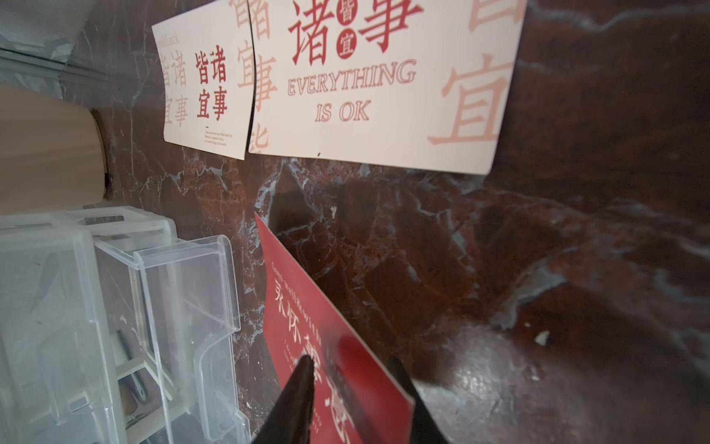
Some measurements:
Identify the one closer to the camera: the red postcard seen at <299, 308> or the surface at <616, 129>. the surface at <616, 129>
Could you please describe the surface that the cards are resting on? They are on a dark reddish-brown, glossy surface with a marble-like pattern of pale veins.
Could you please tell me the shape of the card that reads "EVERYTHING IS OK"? Rectangular
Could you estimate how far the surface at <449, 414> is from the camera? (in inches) 4.6 in
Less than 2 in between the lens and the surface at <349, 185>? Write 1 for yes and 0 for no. 0
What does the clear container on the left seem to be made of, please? Transparent plastic
